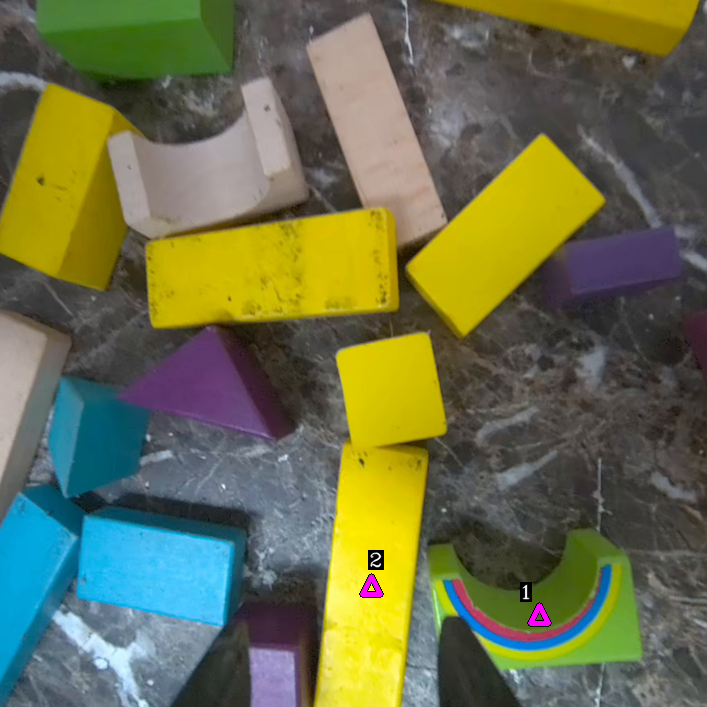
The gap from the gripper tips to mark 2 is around 7 cm.
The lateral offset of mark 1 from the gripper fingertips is 6 cm to the right.
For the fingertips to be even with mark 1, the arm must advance 4 cm.
